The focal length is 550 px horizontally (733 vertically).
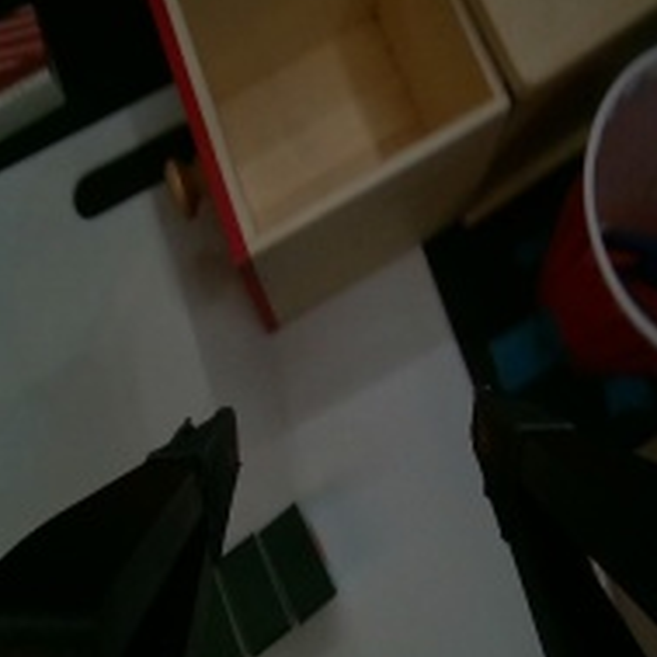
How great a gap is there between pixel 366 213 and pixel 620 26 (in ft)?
0.387

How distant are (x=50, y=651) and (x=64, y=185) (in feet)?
0.979

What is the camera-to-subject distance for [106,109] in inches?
13.21

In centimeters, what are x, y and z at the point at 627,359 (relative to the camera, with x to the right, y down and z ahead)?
(13.6, 1.1, 24.6)

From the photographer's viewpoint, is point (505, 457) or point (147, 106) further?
point (147, 106)

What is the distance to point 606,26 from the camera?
22.4 centimetres

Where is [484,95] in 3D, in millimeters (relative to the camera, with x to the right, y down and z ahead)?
(68, -75, 238)

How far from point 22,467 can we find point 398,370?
20.5 centimetres

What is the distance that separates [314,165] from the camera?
1.056ft

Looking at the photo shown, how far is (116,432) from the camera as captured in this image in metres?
0.291

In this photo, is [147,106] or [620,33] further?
[147,106]

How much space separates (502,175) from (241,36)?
0.153m

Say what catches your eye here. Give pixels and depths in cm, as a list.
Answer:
- drawer (366, 213): 23.9 cm

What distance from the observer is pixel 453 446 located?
0.946 feet

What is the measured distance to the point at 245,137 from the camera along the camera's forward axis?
0.325 m

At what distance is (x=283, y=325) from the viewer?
0.994ft

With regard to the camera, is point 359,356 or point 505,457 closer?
point 505,457

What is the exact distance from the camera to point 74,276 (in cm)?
31.1
